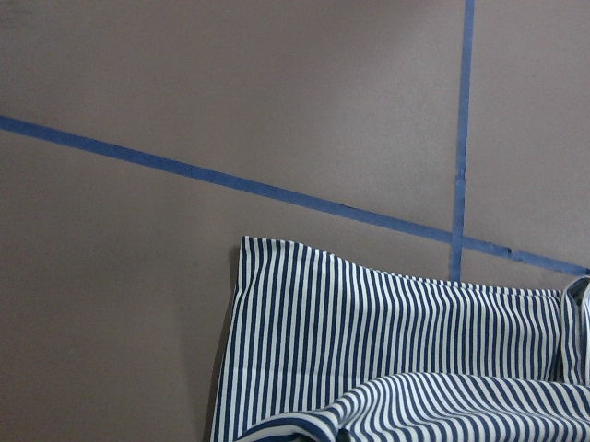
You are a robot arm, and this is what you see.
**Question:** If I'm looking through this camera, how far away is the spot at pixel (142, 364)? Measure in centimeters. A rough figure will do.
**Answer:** About 28 cm

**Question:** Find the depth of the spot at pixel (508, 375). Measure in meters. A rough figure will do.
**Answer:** About 0.32 m

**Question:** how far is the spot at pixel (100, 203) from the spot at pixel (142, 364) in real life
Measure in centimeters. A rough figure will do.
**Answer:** About 12 cm

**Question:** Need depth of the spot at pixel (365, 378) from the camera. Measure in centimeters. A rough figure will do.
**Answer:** About 30 cm

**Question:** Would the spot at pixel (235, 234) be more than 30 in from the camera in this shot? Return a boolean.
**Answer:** False

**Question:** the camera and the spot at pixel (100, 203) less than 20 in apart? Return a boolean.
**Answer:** True

